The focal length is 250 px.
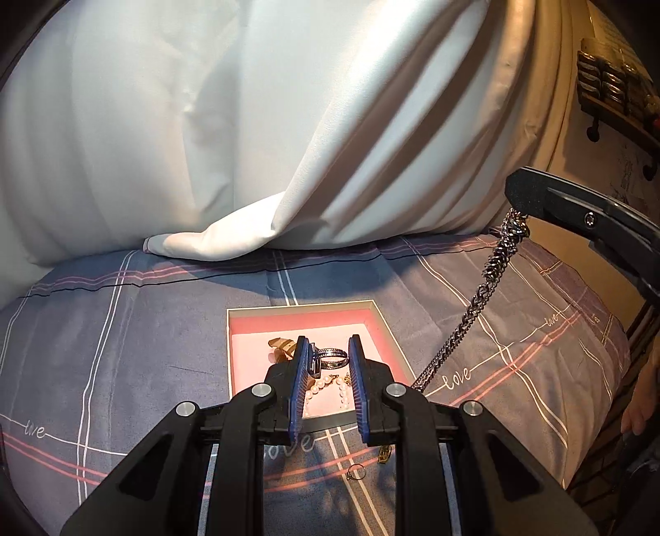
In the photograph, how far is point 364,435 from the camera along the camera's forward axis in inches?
2.59

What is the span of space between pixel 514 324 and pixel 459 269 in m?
0.18

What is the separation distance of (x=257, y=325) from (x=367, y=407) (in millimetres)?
265

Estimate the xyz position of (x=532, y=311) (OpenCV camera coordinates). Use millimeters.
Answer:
(461, 76, 437)

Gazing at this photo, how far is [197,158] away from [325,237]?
0.814 ft

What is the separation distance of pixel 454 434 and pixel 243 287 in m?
0.36

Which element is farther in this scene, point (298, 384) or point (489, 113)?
point (489, 113)

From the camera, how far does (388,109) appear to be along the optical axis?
0.24 meters

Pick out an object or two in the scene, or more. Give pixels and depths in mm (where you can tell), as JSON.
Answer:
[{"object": "pale box", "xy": [304, 310], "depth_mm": 322}, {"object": "thin ring", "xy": [356, 472]}, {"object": "tan-strapped watch", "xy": [279, 344], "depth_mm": 262}, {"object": "pearl bracelet", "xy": [326, 382]}, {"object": "white curtain", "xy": [248, 144], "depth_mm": 294}, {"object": "plaid bedsheet", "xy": [124, 351], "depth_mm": 248}]

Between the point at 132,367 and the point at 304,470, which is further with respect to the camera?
the point at 132,367

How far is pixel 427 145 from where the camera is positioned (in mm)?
345

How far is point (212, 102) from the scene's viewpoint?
25.7cm

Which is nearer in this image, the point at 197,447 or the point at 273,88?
the point at 197,447

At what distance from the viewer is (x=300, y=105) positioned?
0.25 meters

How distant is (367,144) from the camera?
0.920 feet

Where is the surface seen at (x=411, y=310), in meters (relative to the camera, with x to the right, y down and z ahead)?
(0.131, 0.053, 0.393)

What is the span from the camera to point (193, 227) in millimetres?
407

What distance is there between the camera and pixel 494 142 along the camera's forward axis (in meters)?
0.44
